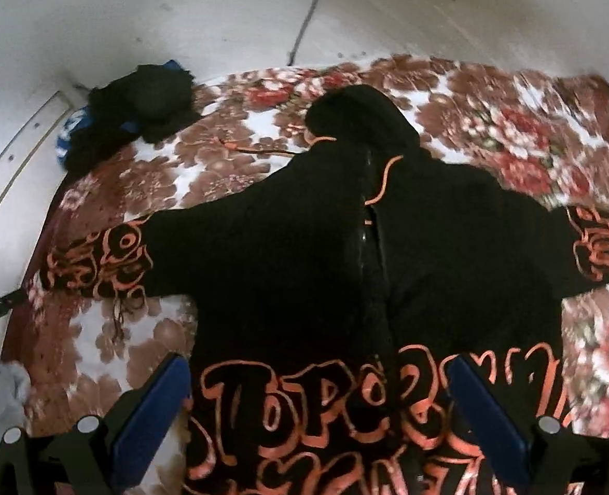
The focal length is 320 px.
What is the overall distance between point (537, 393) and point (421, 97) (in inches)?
27.28

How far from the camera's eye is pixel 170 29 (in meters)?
0.695

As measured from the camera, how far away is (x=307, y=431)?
1.110 ft

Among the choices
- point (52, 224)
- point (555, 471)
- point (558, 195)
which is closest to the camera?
point (555, 471)

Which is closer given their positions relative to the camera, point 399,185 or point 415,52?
point 399,185

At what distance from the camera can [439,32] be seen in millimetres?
656

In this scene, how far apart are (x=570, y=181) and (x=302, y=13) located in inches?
30.43

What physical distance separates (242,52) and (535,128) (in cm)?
80.8

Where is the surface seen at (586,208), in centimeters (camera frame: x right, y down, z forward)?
(60.6, -9.8, 48.7)

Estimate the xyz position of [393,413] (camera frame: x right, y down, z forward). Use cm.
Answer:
(10.7, 19.9, 33.8)

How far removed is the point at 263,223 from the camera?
0.522 metres

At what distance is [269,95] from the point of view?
30.04 inches

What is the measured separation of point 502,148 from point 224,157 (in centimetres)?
63.9

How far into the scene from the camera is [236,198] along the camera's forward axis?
561mm

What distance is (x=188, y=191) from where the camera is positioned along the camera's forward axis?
655mm

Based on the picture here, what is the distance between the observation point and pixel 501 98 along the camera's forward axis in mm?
657

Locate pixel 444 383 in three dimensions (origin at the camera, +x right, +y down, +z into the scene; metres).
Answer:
(0.175, 0.169, 0.349)

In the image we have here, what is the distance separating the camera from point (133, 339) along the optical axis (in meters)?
0.474

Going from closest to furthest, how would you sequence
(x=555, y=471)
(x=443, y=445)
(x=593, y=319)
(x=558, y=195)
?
1. (x=555, y=471)
2. (x=443, y=445)
3. (x=593, y=319)
4. (x=558, y=195)

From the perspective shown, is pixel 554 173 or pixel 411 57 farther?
pixel 411 57

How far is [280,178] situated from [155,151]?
419mm

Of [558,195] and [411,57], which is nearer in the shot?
[558,195]

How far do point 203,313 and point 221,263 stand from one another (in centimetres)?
8.7
